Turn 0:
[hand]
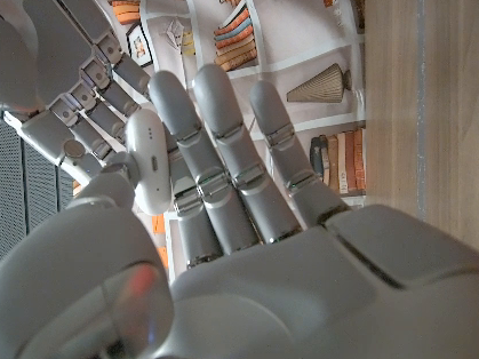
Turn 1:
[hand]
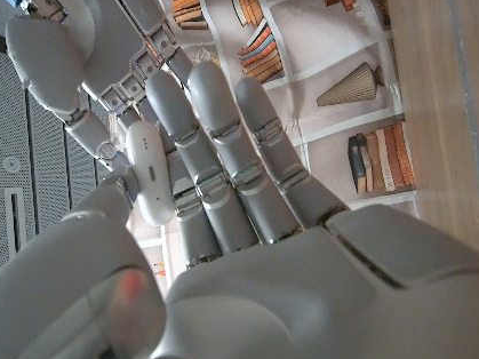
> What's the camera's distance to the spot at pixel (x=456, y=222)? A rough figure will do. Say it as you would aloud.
Forty-one centimetres
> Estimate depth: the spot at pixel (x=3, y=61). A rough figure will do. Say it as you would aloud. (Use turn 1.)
One hundred twelve centimetres
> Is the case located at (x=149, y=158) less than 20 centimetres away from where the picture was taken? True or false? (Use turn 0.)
True
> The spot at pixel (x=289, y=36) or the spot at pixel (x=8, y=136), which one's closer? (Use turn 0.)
The spot at pixel (x=289, y=36)
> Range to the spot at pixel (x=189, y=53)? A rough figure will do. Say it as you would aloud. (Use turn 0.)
Sixty-six centimetres
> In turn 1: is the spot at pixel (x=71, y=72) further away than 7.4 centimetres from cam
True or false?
True
